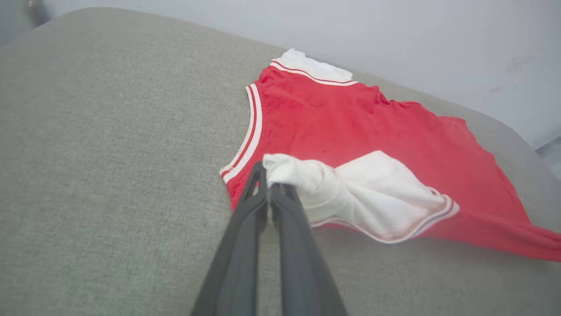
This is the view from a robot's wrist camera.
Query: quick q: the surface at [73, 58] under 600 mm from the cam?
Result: yes
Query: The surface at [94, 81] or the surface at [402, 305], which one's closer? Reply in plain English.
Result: Between the surface at [402, 305] and the surface at [94, 81], the one that comes first in depth is the surface at [402, 305].
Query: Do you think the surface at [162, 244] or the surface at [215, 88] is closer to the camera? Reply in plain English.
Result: Between the surface at [162, 244] and the surface at [215, 88], the lens is nearest to the surface at [162, 244].
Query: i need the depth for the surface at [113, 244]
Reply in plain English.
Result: The surface at [113, 244] appears at a camera distance of 158 mm.
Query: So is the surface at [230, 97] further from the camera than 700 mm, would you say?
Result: no
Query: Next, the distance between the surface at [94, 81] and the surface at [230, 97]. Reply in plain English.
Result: Going straight from the surface at [94, 81] to the surface at [230, 97] covers 159 mm.
